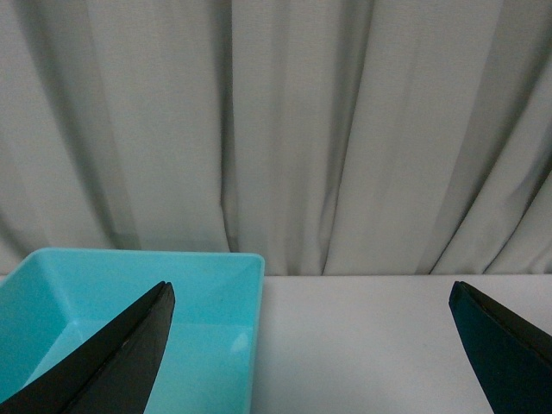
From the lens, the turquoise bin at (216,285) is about 0.373 m away.
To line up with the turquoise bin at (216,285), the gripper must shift left.
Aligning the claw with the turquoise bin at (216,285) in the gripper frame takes 0.072 m left and 0.187 m down.
